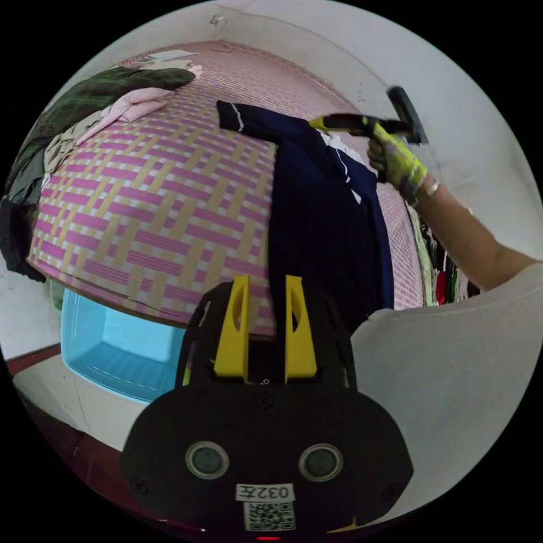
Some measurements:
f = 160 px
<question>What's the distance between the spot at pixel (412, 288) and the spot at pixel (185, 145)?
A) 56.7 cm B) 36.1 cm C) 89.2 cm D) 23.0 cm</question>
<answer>C</answer>
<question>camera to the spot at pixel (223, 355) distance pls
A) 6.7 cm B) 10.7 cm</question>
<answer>A</answer>
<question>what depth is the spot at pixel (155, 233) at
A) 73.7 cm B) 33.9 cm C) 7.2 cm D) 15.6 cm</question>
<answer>D</answer>
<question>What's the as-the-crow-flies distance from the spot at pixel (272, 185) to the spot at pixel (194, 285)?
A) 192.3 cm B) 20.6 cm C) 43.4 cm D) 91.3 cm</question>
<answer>B</answer>
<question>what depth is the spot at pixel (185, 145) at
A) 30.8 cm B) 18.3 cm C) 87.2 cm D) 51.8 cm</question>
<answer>B</answer>
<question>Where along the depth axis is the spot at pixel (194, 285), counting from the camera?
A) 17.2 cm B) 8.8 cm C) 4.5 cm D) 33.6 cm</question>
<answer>A</answer>
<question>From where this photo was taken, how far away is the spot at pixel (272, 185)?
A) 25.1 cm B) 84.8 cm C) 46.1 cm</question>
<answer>A</answer>
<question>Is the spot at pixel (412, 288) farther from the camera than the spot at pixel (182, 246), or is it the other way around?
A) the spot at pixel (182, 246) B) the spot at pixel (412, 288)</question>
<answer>B</answer>
